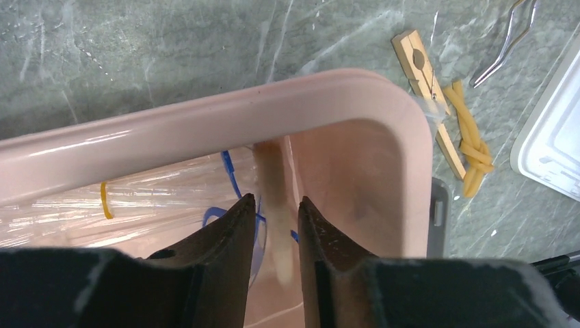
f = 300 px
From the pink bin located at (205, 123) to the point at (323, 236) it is 50 mm.
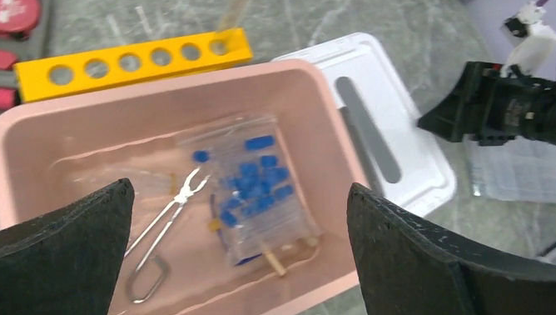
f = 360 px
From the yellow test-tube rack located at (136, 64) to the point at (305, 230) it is 241 mm.
